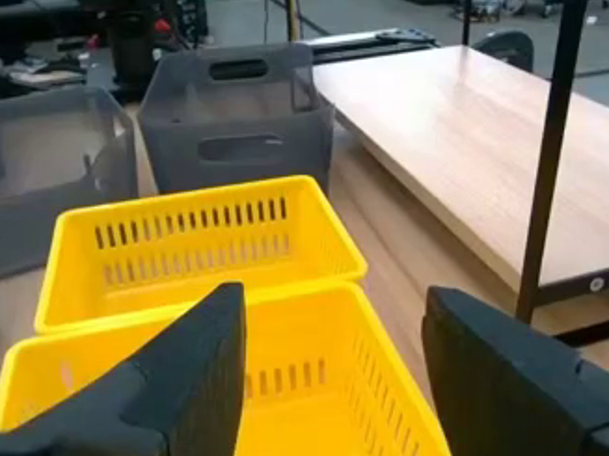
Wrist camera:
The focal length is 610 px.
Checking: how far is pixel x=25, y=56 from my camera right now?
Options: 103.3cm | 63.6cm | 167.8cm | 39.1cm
103.3cm
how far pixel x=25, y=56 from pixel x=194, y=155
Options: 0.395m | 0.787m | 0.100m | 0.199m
0.787m
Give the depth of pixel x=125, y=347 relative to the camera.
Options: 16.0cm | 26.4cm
26.4cm
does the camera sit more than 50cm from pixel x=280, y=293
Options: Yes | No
No
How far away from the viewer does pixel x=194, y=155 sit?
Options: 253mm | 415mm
415mm
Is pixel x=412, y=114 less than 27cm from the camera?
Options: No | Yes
No
